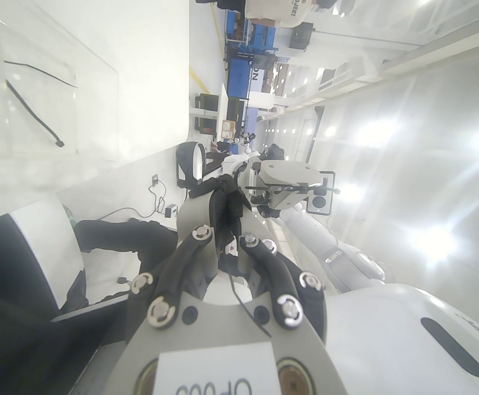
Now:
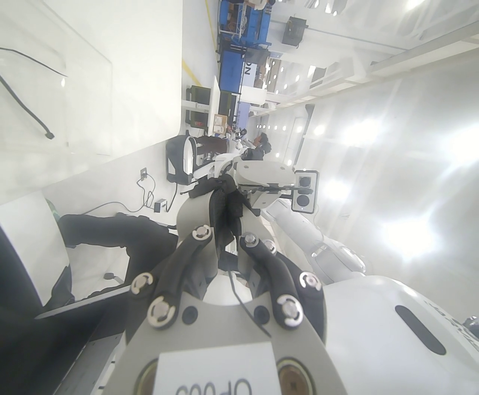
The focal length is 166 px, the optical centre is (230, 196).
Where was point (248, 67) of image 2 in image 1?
[256, 73]
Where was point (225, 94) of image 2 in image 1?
[233, 100]
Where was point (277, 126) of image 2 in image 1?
[286, 130]
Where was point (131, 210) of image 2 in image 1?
[143, 215]
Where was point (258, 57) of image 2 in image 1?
[265, 62]
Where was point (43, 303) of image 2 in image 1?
[59, 307]
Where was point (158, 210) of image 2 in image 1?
[168, 215]
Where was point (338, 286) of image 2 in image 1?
[355, 294]
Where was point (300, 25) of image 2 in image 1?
[307, 29]
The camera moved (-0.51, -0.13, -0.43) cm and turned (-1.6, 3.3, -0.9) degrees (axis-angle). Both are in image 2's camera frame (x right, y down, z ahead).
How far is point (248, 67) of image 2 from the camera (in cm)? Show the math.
Same point in image 1: (256, 73)
Lens distortion: small
Without the rotation = (256, 73) rotated by (1.6, -3.3, 0.9) degrees = (249, 67)
Disparity in x = 249 - 248 = 1 px, too small to triangulate
Estimated depth ≈ 547.1 cm
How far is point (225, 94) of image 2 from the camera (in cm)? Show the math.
Same point in image 1: (233, 100)
Lens distortion: small
Without the rotation = (233, 100) rotated by (1.6, -3.3, 0.9) degrees = (225, 94)
Disparity in x = 225 - 225 = 0 px, too small to triangulate
Estimated depth ≈ 266.4 cm
